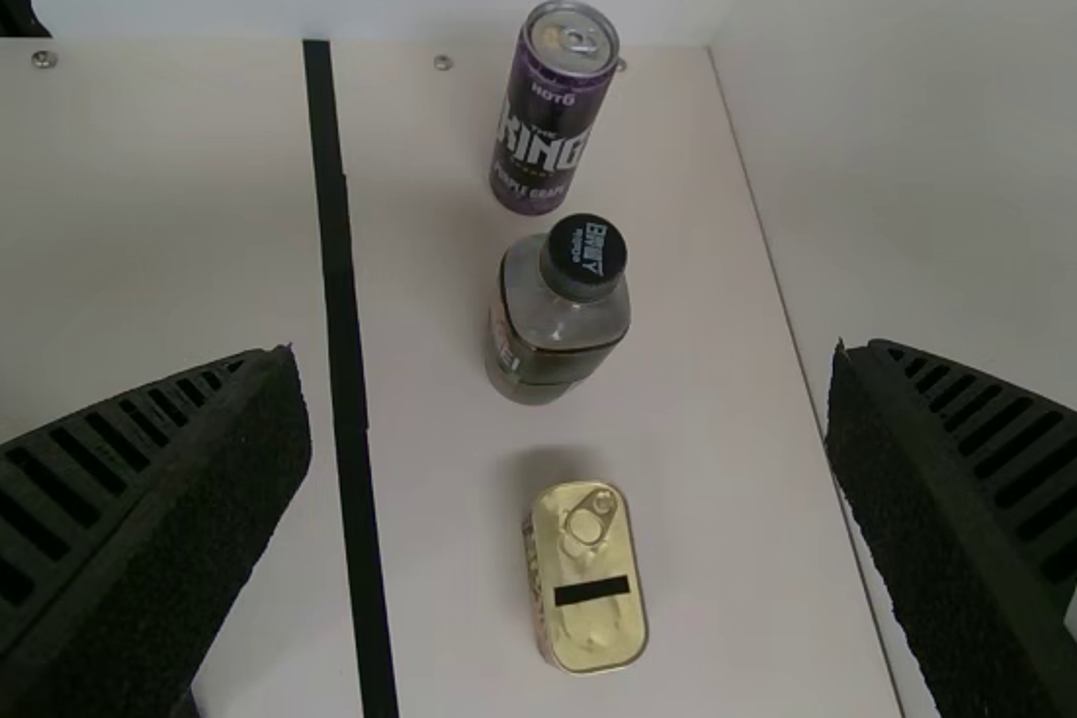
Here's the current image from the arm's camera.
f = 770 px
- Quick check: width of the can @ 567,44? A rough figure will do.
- That'd be about 54 millimetres.
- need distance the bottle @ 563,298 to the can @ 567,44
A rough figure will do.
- My estimate is 151 millimetres.
